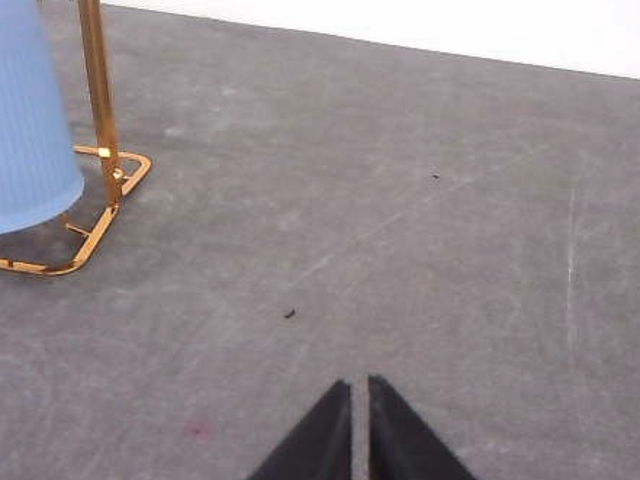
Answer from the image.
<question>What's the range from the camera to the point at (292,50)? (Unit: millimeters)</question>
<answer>642mm</answer>
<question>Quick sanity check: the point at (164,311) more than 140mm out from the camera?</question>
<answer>Yes</answer>
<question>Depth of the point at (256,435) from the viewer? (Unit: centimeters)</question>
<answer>25.4cm</answer>
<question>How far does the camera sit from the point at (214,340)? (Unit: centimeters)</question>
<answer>29.6cm</answer>
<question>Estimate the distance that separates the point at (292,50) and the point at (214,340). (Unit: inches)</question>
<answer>16.4in</answer>
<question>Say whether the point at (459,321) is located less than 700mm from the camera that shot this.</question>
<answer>Yes</answer>
